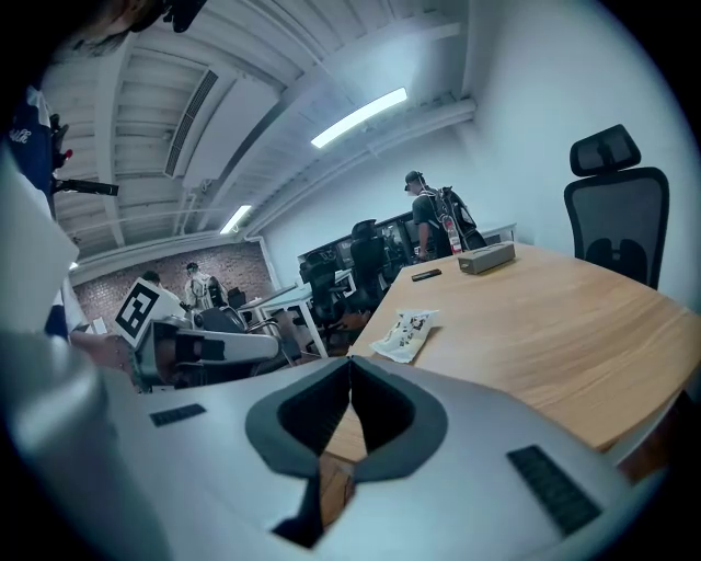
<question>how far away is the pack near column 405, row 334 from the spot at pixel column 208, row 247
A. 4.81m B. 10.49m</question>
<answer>A. 4.81m</answer>
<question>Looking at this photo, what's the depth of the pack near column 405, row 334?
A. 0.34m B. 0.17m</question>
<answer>A. 0.34m</answer>
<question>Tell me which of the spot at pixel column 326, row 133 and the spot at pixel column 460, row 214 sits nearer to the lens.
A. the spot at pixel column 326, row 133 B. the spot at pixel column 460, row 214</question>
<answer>B. the spot at pixel column 460, row 214</answer>
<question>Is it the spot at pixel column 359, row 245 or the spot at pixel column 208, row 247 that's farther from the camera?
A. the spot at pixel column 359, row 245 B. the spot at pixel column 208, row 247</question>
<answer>B. the spot at pixel column 208, row 247</answer>
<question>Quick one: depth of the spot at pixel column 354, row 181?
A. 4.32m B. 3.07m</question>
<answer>B. 3.07m</answer>
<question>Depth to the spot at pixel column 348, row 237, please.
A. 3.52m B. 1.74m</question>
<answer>A. 3.52m</answer>
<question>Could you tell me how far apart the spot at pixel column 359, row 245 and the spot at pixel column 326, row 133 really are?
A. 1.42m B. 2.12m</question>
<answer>A. 1.42m</answer>
